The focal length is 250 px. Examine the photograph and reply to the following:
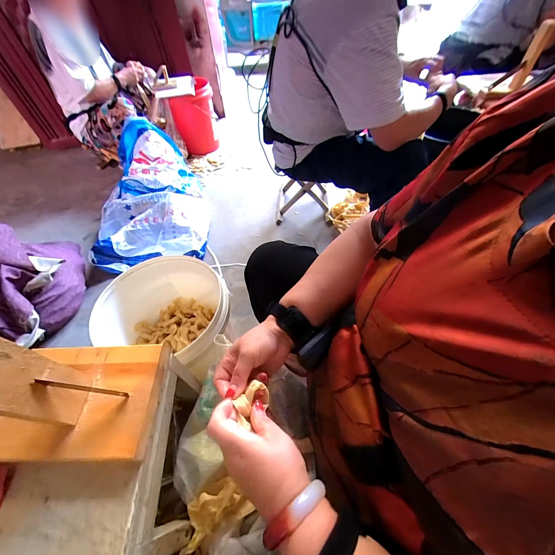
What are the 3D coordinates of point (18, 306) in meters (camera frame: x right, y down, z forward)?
(-0.798, 0.090, 0.766)

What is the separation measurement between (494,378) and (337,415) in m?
0.174

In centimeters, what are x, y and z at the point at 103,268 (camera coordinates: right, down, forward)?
(-73.7, -3.9, 105.8)

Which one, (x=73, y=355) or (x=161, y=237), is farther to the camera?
(x=161, y=237)

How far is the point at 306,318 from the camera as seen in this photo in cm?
36.5

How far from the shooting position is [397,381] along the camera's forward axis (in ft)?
0.683

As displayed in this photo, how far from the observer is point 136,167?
1212 mm

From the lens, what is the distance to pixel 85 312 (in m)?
0.988

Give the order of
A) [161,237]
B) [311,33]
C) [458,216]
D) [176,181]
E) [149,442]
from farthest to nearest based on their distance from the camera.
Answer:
[176,181] → [161,237] → [311,33] → [149,442] → [458,216]

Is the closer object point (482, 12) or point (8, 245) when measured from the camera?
point (8, 245)

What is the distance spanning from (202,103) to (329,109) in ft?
3.823

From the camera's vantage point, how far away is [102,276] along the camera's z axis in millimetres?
1076

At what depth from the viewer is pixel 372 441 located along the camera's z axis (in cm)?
24.0

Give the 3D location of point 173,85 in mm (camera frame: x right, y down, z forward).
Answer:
(-594, -1092, 1431)

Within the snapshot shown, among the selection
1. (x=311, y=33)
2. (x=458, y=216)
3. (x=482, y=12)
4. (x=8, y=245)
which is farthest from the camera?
(x=482, y=12)

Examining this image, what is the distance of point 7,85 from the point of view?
63.33 inches

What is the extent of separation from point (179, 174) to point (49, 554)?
1348 mm

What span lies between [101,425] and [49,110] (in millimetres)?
2394

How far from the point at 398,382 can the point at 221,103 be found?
8.192 ft

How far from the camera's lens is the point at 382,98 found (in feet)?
2.052

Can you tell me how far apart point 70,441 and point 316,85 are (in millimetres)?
878

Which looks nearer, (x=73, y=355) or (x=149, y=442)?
(x=149, y=442)

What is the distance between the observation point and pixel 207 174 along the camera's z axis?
5.049 feet
